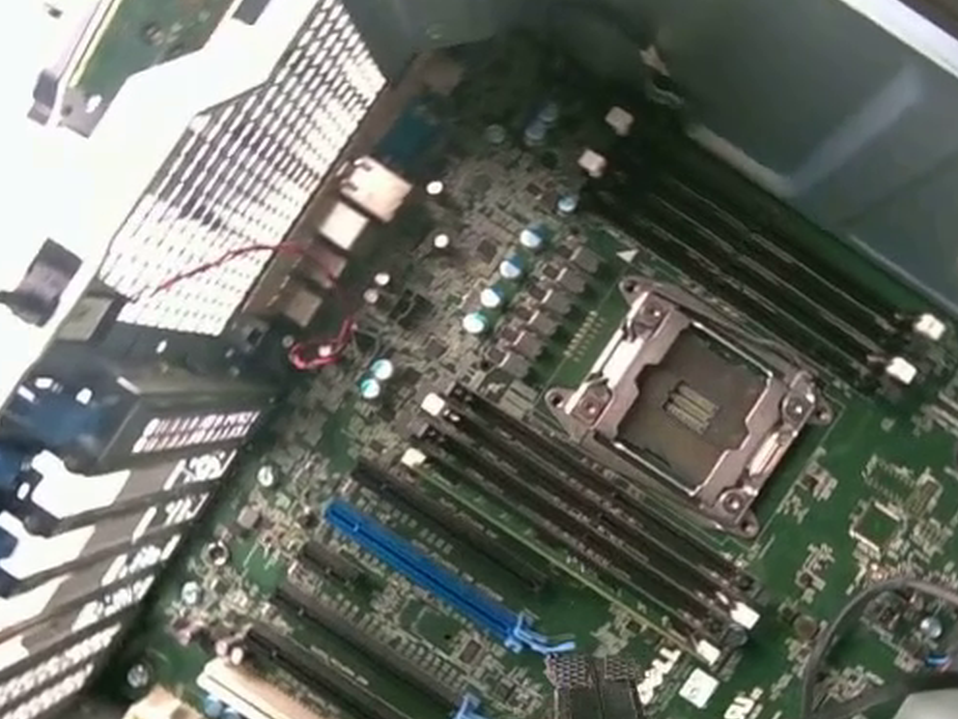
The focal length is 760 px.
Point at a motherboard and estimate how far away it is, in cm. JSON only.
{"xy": [632, 418], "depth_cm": 31.3}
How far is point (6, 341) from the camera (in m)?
0.166
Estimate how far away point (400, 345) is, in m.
0.316
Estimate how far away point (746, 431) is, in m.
0.312
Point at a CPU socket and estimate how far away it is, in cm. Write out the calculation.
Position in the image: (698, 412)
Endpoints: (600, 356), (783, 455)
Size in the image = √((783 − 600)² + (455 − 356)²) = 208 px
Physical size ≈ 8.5 cm
Depth = focal length × physical size ÷ size in the image = 760 × 8.5 ÷ 208 = 31.1 cm
